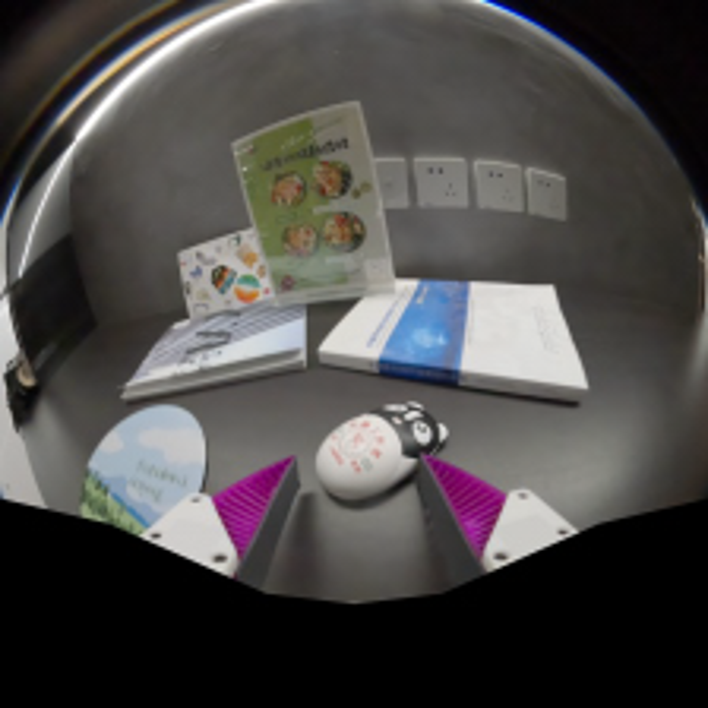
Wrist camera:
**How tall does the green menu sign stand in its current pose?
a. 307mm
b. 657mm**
a.

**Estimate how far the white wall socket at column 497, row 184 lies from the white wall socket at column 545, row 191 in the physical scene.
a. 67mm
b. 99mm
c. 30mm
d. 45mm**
b.

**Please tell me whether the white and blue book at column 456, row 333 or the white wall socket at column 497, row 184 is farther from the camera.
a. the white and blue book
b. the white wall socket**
b.

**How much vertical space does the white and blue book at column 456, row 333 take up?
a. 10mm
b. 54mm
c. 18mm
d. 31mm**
d.

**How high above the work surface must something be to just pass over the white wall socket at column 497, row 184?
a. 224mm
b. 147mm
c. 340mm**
a.

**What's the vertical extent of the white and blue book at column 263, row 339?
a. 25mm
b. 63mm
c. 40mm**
a.

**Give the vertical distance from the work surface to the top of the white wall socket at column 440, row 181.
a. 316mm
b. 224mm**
b.

